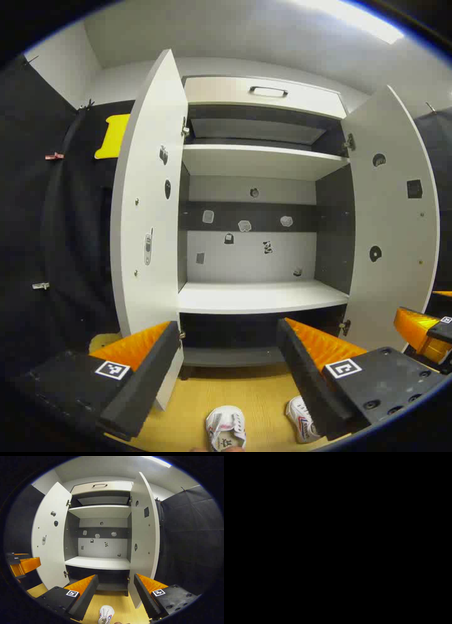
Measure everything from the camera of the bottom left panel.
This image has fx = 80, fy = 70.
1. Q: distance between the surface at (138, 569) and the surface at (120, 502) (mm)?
689 mm
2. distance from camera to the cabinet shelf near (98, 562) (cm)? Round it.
Close to 51 cm.
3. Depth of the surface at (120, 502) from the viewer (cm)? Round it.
Approximately 67 cm.
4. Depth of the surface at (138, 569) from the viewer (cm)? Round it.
Roughly 29 cm from the viewpoint.
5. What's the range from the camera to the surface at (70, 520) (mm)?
533 mm, roughly.
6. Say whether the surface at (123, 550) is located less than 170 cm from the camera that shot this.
yes
